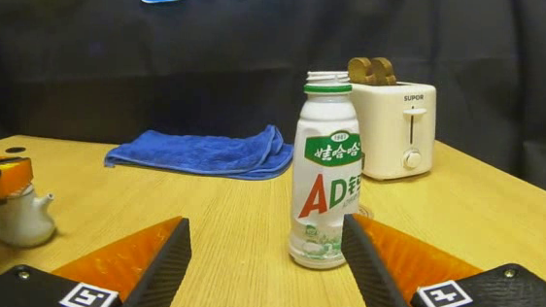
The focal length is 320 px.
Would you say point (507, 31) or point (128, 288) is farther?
point (507, 31)

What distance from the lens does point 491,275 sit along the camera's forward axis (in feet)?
0.260

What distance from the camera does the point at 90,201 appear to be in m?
0.382

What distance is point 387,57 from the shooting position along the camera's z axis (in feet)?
2.043

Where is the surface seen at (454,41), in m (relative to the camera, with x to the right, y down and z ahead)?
(0.439, -0.277, 0.605)

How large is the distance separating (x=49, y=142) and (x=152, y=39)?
39.6 centimetres

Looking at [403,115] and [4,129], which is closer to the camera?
[403,115]

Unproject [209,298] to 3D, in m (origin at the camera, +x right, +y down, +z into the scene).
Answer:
(-0.050, 0.140, 0.229)

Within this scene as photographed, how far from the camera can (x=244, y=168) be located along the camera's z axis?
1.676 feet

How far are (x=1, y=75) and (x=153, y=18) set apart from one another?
46.5 centimetres

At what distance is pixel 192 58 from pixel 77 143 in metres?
0.370

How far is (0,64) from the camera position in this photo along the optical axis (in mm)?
533

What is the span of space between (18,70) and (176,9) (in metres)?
0.448

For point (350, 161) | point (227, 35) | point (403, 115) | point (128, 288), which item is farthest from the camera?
point (227, 35)

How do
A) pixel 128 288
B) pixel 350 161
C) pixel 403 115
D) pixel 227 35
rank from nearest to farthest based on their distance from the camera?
1. pixel 128 288
2. pixel 350 161
3. pixel 403 115
4. pixel 227 35

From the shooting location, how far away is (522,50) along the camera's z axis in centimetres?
54.1

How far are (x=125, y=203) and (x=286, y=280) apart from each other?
0.825 ft

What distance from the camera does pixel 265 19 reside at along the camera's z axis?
0.567 metres

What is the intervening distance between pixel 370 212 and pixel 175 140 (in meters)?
0.424

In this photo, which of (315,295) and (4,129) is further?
(4,129)

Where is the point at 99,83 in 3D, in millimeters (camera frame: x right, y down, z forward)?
(-386, -159, 597)

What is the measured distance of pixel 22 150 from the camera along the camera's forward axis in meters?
0.550

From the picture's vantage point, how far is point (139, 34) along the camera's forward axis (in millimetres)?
561
